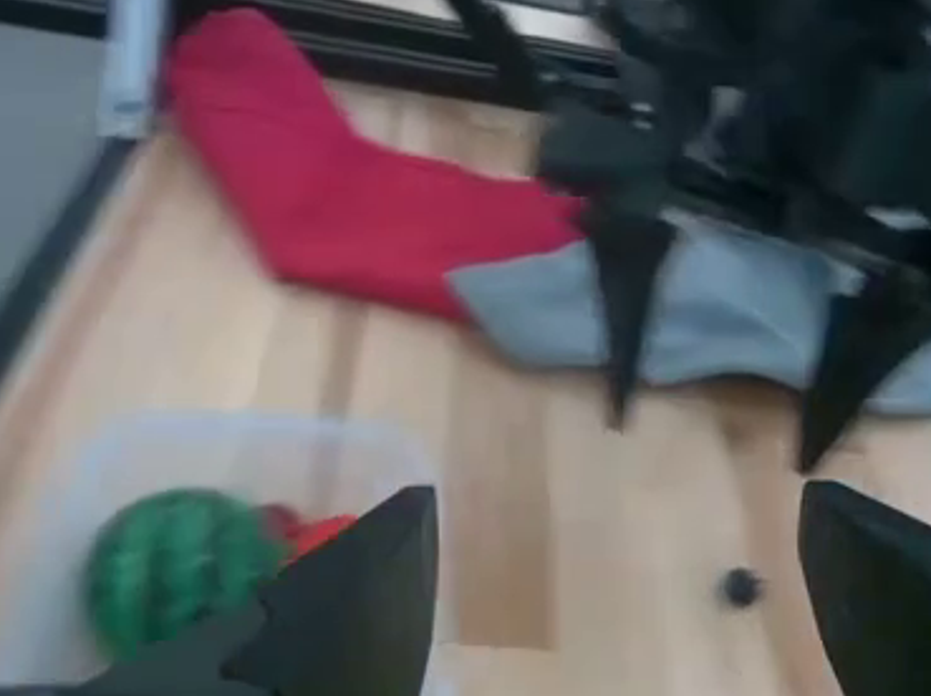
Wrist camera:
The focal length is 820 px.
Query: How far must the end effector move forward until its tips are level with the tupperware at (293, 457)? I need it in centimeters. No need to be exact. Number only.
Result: 17
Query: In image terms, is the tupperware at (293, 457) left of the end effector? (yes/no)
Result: Yes.
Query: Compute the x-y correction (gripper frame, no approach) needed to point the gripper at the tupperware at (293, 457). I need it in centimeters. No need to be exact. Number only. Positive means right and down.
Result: -10, 8
